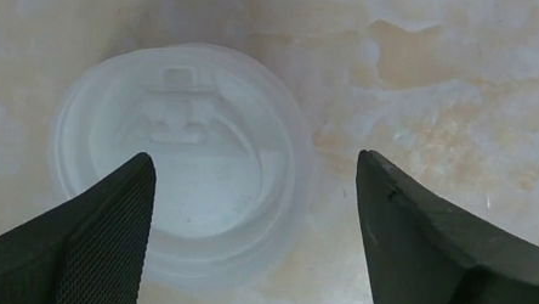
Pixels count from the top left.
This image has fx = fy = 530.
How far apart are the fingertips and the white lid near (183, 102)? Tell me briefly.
Approximately 42 millimeters.
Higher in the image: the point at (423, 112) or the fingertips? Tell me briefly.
In the image, the point at (423, 112) appears higher than the fingertips.
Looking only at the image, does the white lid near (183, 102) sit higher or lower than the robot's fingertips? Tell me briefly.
The white lid near (183, 102) is higher in the image.
